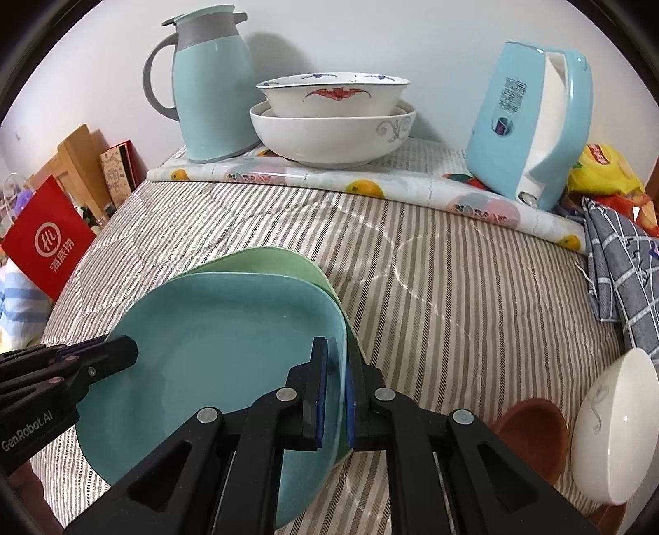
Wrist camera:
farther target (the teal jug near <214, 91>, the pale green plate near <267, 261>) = teal jug
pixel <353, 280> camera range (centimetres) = 19
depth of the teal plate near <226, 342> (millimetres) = 141
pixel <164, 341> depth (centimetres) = 14
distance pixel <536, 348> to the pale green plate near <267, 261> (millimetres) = 215
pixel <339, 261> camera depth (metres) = 0.20
